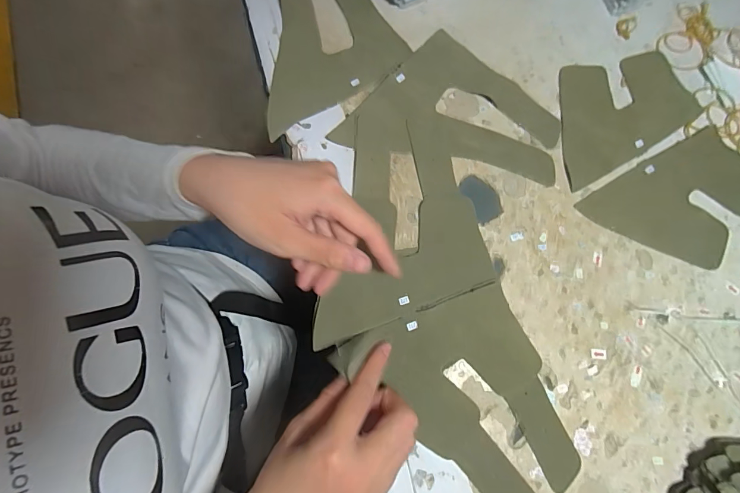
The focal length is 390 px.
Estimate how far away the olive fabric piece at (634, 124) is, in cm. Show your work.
Opposite edges: (567, 175), (696, 99)
Real size ≈ 13.6 cm
Apparent size = sqrt((696 - 567)^2 + (175 - 99)^2) = 150 px
Distance from the camera = focal length * real size / apparent size = 390 * 13.6 / 150 = 35.4 cm
